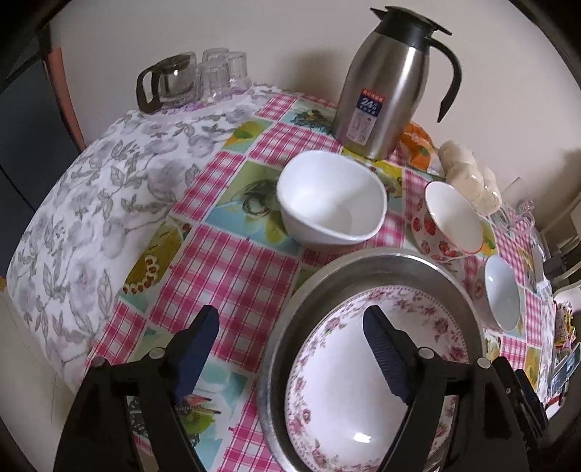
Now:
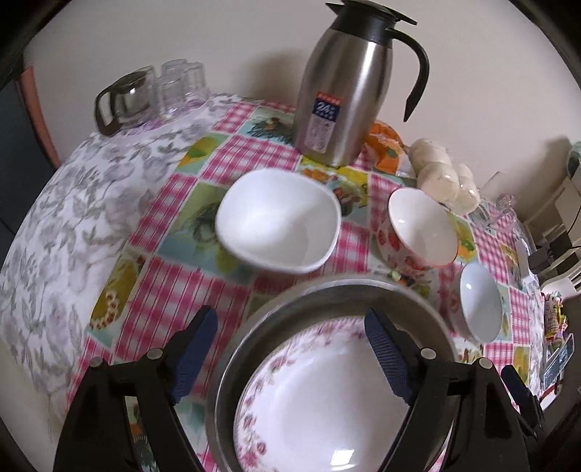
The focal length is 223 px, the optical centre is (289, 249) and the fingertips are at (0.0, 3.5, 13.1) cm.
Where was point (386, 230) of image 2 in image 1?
[422, 217]
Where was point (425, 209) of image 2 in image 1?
[457, 202]
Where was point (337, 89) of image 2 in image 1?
[379, 88]
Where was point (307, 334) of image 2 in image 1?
[359, 299]
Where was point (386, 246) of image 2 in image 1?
[422, 231]
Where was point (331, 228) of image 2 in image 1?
[378, 208]
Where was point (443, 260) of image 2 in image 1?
[471, 250]
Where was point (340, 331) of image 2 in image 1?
[387, 298]
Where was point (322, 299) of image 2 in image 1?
[372, 267]
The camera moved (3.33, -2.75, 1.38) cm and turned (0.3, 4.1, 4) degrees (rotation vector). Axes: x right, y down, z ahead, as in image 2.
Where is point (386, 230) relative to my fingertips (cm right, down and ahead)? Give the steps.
Same point in image 1: (422, 217)
Lens distortion: too large to triangulate
Estimated depth ≈ 23.3 cm
Right of the camera ≈ 10.8 cm
Down from the camera ≈ -2.1 cm
From the fingertips = (right, down, depth) - fingertips = (10.8, -2.1, 23.3) - (0.0, 3.5, 13.1) = (10.8, -5.6, 10.2) cm
Would the fingertips close on that exact spot? no
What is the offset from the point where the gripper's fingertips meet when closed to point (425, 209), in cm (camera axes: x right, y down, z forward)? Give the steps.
Same point in image 1: (457, 202)
Lens distortion: too large to triangulate
Estimated depth ≈ 26.1 cm
Right of the camera ≈ 18.7 cm
Down from the camera ≈ -5.5 cm
From the fingertips = (right, down, depth) - fingertips = (18.7, -5.5, 26.1) - (0.0, 3.5, 13.1) = (18.7, -9.0, 13.0) cm
Would the fingertips close on that exact spot? no
